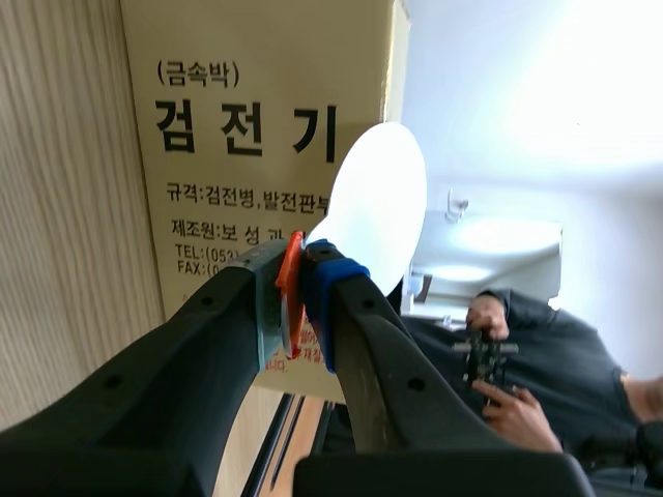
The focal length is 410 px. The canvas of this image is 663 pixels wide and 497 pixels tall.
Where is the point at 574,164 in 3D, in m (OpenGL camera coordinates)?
(1.422, 0.494, -2.414)

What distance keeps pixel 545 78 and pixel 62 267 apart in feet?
6.717

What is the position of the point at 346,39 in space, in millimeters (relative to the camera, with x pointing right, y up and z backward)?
(3, 69, -135)

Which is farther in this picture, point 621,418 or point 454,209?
point 454,209

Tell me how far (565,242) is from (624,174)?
0.545 metres

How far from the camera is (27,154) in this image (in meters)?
0.123

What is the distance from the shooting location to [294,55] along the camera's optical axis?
14.1 cm

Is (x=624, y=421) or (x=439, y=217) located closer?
(x=624, y=421)

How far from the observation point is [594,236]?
2691 mm

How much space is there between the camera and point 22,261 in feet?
0.414

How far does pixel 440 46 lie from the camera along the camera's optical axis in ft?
5.522

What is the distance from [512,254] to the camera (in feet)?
10.203

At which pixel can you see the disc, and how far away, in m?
(378, 207), 0.149 m

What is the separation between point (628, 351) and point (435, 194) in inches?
62.49

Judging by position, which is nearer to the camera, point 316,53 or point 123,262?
point 316,53

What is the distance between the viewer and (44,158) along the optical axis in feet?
0.421

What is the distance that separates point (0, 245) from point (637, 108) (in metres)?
2.350

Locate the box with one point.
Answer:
(260, 124)

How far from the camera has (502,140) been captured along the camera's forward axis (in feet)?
7.579
